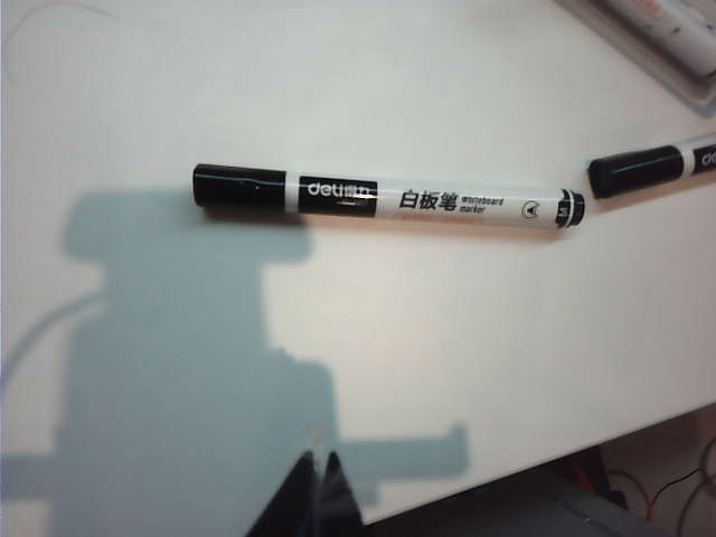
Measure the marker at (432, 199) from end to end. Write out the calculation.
True span ≈ 14.2 cm
Opposite edges: (194, 184), (583, 210)
Span in pixels = √((583 - 194)² + (210 - 184)²) = 390 px
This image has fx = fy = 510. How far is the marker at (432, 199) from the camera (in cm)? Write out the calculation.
Depth = focal length × true span / span in pixels = 510 × 14.2 / 390 = 18.6 cm
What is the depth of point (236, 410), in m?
0.186
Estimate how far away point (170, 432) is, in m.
0.183
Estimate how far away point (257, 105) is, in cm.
18.9
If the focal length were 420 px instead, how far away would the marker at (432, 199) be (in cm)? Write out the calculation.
Depth = focal length × true span / span in pixels = 420 × 14.2 / 390 = 15.3 cm
